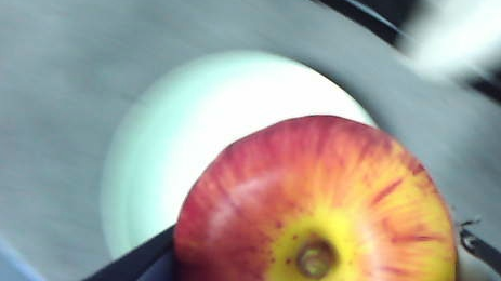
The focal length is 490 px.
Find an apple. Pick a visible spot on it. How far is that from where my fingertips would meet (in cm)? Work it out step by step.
Where the fingertips would meet: pixel (318, 235), depth ≈ 13.4 cm
Apple: pixel (314, 240), depth ≈ 11.9 cm
Forward = object depth − fingertip depth = 11.9 − 13.4 = -1.5 cm
Right of the fingertips ≈ -0.1 cm
Down from the fingertips ≈ -0.2 cm
Straight-line distance = √(forward² + right² + down²) = √((-1.5)² + (-0.1)² + (-0.2)²) = 1.5 cm
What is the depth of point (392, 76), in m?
0.373
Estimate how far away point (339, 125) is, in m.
0.127
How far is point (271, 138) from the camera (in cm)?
12.6
